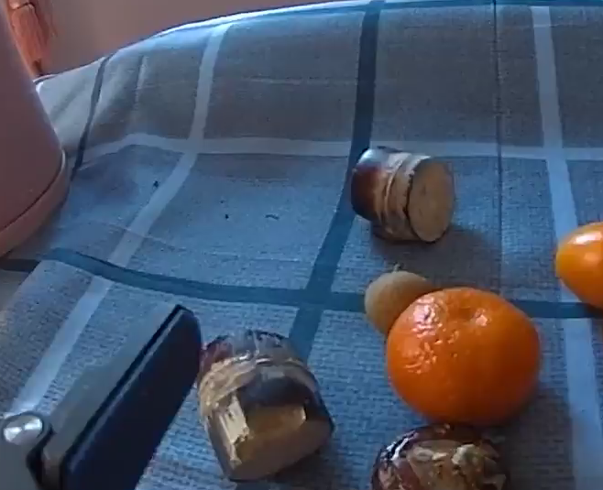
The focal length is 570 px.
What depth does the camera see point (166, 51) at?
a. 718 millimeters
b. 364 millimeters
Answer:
b
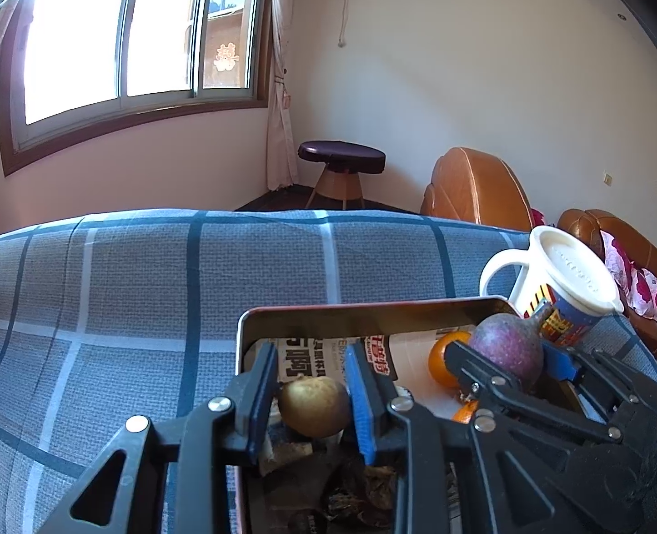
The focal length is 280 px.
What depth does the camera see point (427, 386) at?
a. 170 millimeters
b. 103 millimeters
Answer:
a
